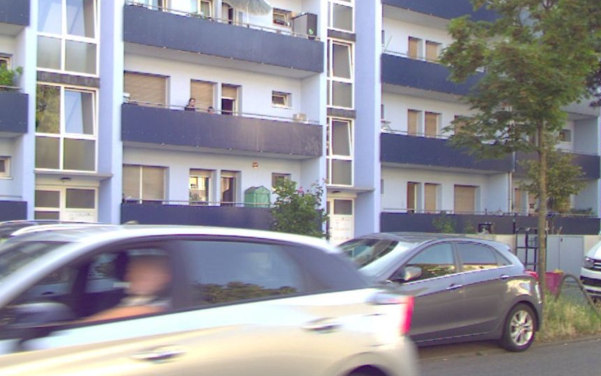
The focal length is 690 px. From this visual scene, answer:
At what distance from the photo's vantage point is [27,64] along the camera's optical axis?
56.9 ft

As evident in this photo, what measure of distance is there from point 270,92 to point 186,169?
4538 millimetres

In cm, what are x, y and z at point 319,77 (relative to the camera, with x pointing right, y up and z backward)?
(56, 360, -2388)

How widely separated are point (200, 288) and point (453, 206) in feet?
86.0

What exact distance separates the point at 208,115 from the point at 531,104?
11.1m

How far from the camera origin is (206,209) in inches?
815

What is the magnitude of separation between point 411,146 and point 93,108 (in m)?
12.3

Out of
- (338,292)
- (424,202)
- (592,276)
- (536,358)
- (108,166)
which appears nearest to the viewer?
(338,292)

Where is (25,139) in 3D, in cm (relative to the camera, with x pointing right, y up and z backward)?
(-725, 125, -1727)

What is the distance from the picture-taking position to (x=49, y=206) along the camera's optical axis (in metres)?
18.7

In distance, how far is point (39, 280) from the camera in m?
4.34

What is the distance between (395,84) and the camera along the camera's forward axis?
87.6 ft

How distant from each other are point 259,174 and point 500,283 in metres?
14.5

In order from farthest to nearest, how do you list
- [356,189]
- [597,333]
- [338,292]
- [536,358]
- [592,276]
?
[356,189] → [592,276] → [597,333] → [536,358] → [338,292]

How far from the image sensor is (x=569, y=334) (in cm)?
1072

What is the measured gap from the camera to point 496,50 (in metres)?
10.0

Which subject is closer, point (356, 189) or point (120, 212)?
point (120, 212)

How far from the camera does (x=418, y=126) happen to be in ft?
93.7

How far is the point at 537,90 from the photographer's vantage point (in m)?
10.3

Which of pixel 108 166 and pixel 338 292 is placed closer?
pixel 338 292

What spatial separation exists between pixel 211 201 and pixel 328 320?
731 inches

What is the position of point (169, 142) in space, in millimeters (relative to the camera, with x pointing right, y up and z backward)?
(-3896, 1319, -20085)

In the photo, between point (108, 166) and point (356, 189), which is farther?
point (356, 189)
